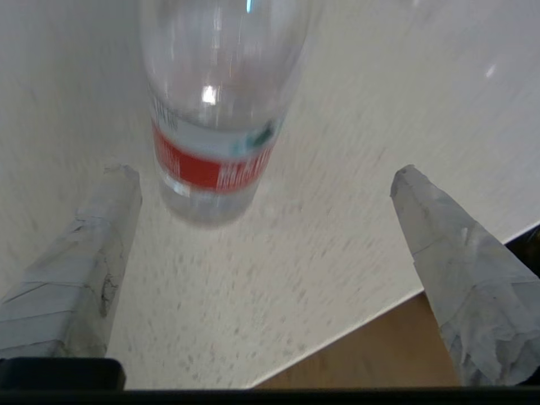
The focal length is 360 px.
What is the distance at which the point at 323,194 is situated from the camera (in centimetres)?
24.2

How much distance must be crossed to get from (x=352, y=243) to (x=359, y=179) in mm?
46

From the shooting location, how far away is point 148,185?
220mm

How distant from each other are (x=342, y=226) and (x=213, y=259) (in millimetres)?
85

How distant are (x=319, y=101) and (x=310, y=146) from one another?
1.56 inches

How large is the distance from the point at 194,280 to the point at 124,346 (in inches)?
1.96

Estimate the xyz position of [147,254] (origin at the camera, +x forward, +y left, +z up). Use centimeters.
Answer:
(20.3, 7.1, -3.0)

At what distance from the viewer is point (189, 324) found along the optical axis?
19.5 centimetres

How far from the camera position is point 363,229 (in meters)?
0.239

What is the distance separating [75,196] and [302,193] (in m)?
0.141

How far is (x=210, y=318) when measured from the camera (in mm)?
199

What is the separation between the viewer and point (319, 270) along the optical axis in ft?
0.732

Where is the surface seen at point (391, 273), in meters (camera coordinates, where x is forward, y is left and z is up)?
(0.232, -0.075, -0.044)

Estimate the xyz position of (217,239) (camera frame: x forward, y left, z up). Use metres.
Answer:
(0.216, 0.032, -0.023)

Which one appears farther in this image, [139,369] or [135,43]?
[135,43]

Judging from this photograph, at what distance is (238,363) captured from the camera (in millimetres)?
195

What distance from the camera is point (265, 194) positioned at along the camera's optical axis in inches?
9.20

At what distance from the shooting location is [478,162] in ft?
0.909

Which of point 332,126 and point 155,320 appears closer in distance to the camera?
point 155,320

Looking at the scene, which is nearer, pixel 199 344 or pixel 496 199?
pixel 199 344
